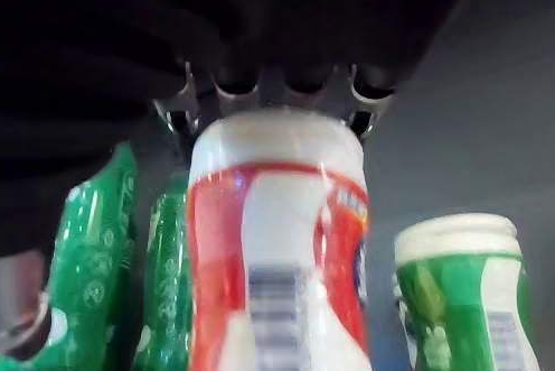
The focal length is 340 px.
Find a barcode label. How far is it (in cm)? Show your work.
Location: (513, 356)
Edge pixels: (495, 367), (524, 359)
Size in the image = √((524 − 495)² + (367 − 359)²) = 30 px
Actual size ≈ 1.2 cm
Depth = focal length × actual size ÷ size in the image = 340 × 1.2 ÷ 30 = 13.6 cm
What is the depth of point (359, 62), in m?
0.077
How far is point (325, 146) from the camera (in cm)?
8.4
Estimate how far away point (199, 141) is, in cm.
9.4
